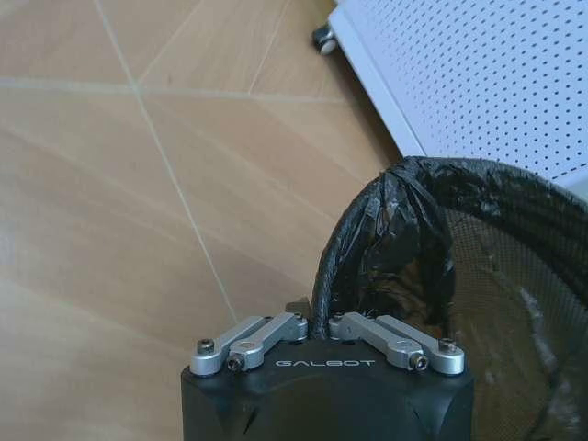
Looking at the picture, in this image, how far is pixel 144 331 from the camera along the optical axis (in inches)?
15.01

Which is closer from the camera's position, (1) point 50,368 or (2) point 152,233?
(1) point 50,368

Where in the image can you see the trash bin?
[478,277]

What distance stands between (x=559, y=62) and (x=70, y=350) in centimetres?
77.6

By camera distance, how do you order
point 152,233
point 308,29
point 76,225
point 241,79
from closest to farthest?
point 76,225
point 152,233
point 241,79
point 308,29

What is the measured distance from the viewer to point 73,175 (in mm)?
398

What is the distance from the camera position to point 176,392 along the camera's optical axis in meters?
0.378

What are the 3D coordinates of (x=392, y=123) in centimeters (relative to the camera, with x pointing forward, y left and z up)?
(78.1, -21.2, 22.0)

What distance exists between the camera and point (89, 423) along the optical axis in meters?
0.323

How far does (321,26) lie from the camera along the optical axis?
0.909m

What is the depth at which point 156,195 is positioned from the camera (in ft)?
1.477

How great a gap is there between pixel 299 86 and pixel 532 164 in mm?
459

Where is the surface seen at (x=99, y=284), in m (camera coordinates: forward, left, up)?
(0.372, 0.200, -0.061)

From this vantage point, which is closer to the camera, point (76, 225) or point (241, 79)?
point (76, 225)

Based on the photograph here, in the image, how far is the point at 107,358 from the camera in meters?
0.351

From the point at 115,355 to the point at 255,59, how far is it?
564 millimetres

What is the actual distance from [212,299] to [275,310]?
92mm

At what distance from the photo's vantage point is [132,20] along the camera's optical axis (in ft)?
1.754
